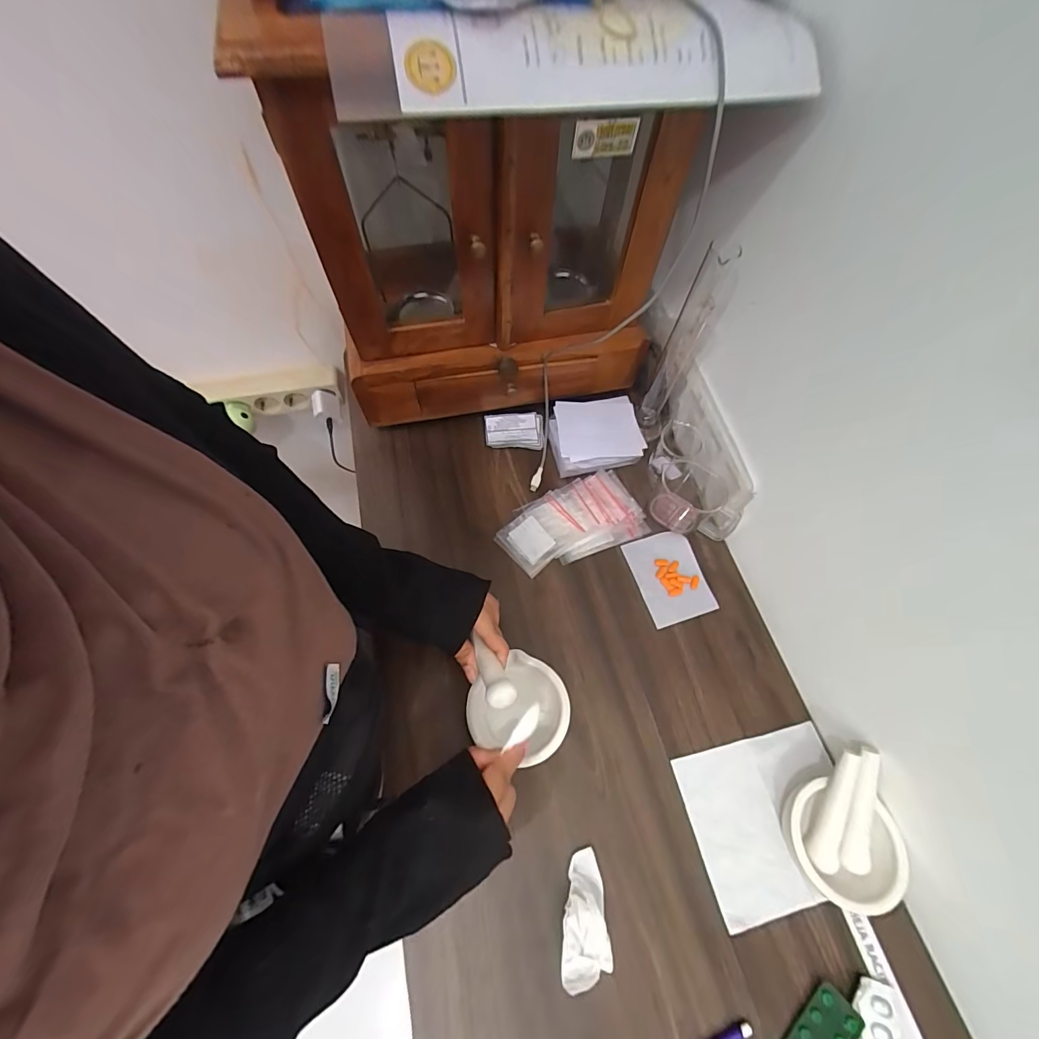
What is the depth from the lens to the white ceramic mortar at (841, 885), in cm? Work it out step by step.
Edges: (828, 778), (828, 900)
Actual span across the view ~ 11.3 cm
Span in the image = 900 - 778 = 122 px
Focal length ~ 450 px
Distance from the camera = focal length * actual span / span in the image = 450 * 11.3 / 122 = 41.7 cm
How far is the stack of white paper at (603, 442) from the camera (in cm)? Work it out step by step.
Edges: (548, 440), (645, 440)
Actual span across the view ~ 13.2 cm
Span in the image = 645 - 548 = 97 px
Distance from the camera = focal length * actual span / span in the image = 450 * 13.2 / 97 = 61.2 cm
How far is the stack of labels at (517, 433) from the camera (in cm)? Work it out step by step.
Edges: (484, 431), (543, 431)
Actual span across the view ~ 8.3 cm
Span in the image = 543 - 484 = 59 px
Distance from the camera = focal length * actual span / span in the image = 450 * 8.3 / 59 = 63.3 cm
